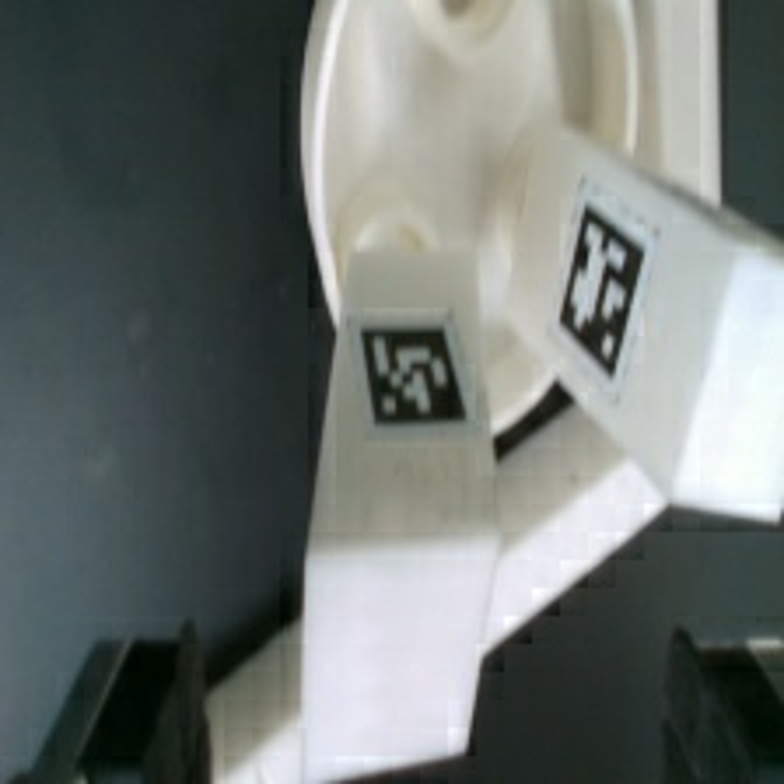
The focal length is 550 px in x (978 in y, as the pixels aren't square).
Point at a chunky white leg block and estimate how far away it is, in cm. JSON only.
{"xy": [404, 544], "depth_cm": 9.8}
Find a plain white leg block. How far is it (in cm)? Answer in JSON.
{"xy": [568, 498], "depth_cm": 20.6}
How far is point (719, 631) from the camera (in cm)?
28.6
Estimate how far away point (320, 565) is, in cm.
9.5
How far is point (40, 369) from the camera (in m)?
0.180
